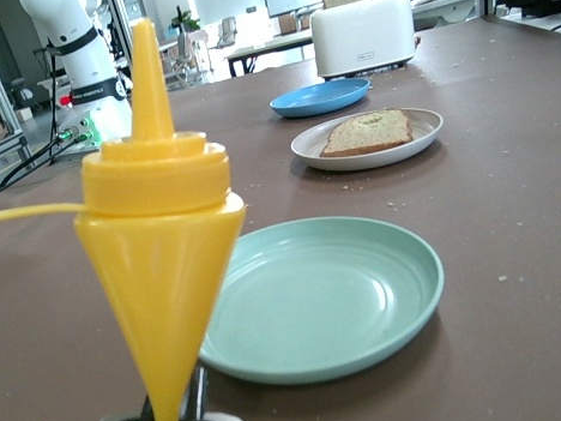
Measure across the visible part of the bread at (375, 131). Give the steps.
True size ~ 10.7 cm
Opposite edges: (327, 142), (409, 124)
Size in the image = sqrt((409 - 327)**2 + (142 - 124)**2) = 84 px
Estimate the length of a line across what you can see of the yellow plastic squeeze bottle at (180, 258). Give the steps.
True size ~ 3.5 cm
Opposite edges: (102, 282), (234, 243)
Size in the image = sqrt((234 - 102)**2 + (282 - 243)**2) = 138 px
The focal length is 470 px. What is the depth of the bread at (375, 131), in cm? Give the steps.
Depth = focal length * true size / size in the image = 470 * 10.7 / 84 = 59.9 cm
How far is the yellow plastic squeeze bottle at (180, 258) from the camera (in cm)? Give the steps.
Depth = focal length * true size / size in the image = 470 * 3.5 / 138 = 11.9 cm
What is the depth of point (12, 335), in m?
0.436
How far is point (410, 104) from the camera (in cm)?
77.6
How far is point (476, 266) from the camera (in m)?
0.346
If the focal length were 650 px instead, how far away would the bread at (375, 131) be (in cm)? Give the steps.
Depth = focal length * true size / size in the image = 650 * 10.7 / 84 = 82.8 cm
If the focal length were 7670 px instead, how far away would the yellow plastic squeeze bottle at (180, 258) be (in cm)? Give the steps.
Depth = focal length * true size / size in the image = 7670 * 3.5 / 138 = 194.5 cm
